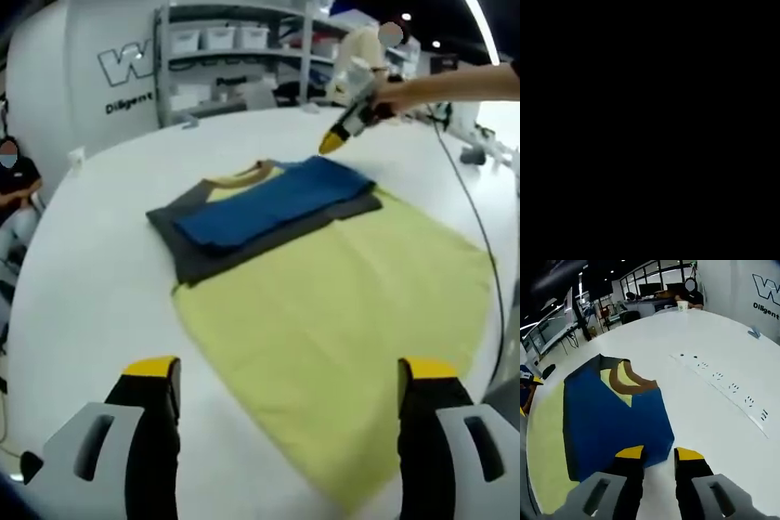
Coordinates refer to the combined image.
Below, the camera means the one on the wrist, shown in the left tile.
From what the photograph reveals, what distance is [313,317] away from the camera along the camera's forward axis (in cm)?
19.0

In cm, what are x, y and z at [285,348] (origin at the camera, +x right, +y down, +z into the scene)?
(1.9, 7.0, 17.3)

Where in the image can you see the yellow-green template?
(338,325)

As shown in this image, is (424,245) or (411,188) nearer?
(424,245)

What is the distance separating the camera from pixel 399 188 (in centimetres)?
36.7

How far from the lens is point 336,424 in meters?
0.126

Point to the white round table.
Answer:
(89, 292)

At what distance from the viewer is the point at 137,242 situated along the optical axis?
27.8 cm

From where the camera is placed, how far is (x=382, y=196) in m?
0.334

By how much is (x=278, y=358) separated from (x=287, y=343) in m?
0.014

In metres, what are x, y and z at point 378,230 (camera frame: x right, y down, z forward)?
(0.153, -0.039, 0.271)

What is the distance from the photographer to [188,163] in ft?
1.528

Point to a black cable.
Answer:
[495,273]

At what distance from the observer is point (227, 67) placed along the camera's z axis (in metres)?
1.992

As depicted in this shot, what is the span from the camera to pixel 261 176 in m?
0.373

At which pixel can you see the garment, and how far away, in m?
(262, 206), 0.303 m

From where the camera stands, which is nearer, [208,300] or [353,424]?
[353,424]

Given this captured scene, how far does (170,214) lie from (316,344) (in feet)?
0.794

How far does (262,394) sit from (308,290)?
10.4 cm

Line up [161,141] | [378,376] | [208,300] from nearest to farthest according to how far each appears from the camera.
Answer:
1. [378,376]
2. [208,300]
3. [161,141]

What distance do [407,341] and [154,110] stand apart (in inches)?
109.11
